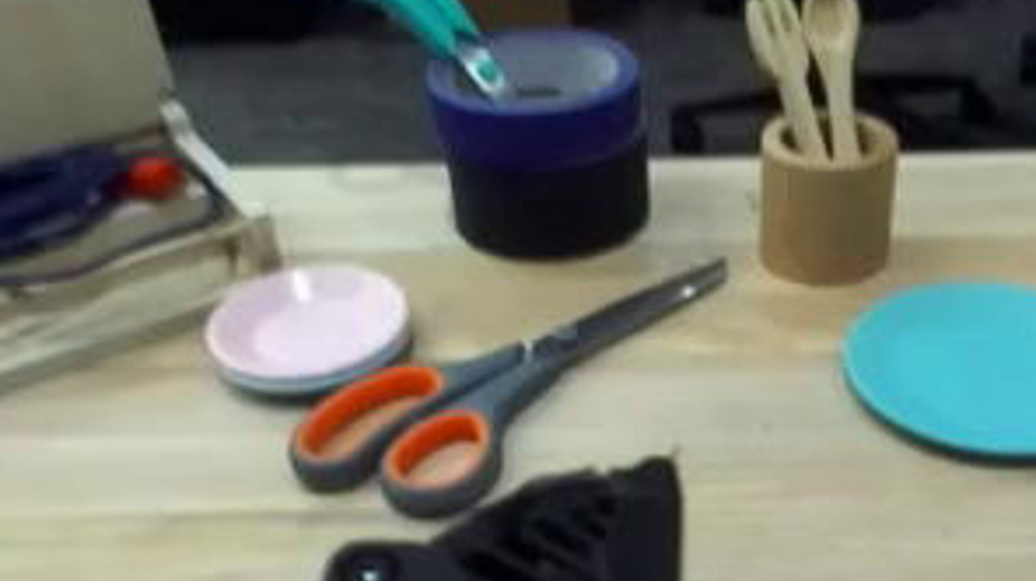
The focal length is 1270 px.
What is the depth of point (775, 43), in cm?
56.0
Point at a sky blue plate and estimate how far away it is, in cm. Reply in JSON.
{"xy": [988, 365], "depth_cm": 50.5}
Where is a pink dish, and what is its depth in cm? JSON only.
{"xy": [306, 323], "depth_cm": 52.0}
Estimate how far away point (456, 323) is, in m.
0.54
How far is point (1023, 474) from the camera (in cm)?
45.7
